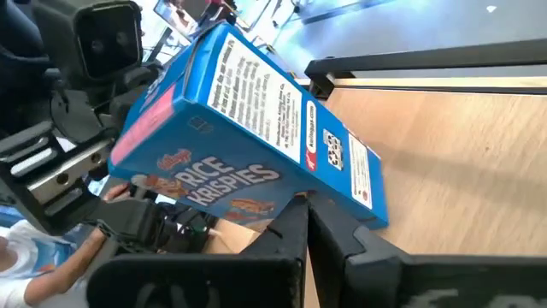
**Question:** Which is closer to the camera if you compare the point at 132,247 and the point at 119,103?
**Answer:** The point at 119,103.

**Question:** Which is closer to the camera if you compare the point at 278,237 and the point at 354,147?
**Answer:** The point at 278,237.

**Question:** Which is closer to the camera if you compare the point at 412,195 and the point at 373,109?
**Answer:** The point at 412,195.

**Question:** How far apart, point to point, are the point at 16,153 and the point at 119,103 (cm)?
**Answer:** Approximately 5.7 cm.

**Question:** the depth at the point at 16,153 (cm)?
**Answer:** Approximately 14.3 cm.

